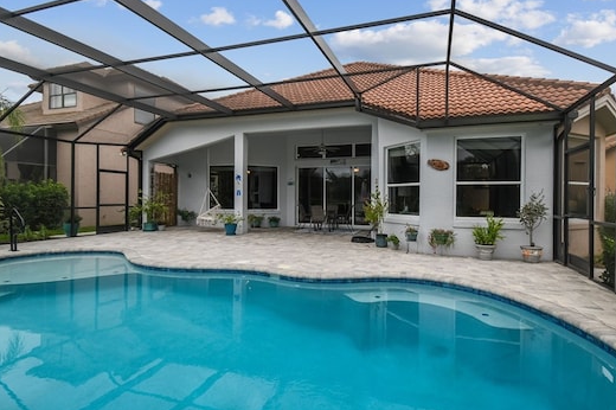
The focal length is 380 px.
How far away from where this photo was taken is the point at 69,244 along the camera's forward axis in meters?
9.85

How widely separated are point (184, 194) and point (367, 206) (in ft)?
26.3

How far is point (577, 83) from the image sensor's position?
722 cm

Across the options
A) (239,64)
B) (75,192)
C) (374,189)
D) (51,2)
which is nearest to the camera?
(51,2)

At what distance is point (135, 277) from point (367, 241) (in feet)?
18.0

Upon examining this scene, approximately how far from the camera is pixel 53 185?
12.1 m

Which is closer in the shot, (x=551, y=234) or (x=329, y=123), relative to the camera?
(x=551, y=234)

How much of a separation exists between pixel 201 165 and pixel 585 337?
12566mm

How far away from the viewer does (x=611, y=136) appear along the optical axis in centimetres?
514

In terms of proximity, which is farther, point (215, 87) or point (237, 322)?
point (215, 87)

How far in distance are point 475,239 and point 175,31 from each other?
254 inches

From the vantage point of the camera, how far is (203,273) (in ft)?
23.1

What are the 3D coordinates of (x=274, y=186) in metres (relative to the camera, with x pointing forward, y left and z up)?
(13.79, 1.20, 0.67)

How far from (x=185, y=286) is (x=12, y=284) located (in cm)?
299

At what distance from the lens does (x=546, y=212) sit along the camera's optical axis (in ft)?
23.4

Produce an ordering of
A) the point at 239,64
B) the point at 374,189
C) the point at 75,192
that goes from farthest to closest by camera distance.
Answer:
the point at 75,192 > the point at 374,189 > the point at 239,64

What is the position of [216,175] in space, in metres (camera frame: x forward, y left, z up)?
(13.85, 3.29, 1.06)

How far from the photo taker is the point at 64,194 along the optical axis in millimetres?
12343

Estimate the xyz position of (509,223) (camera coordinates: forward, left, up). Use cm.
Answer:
(743, -400, -36)

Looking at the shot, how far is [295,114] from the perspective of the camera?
34.6 feet

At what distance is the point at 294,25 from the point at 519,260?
19.6 ft

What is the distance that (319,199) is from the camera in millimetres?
13448
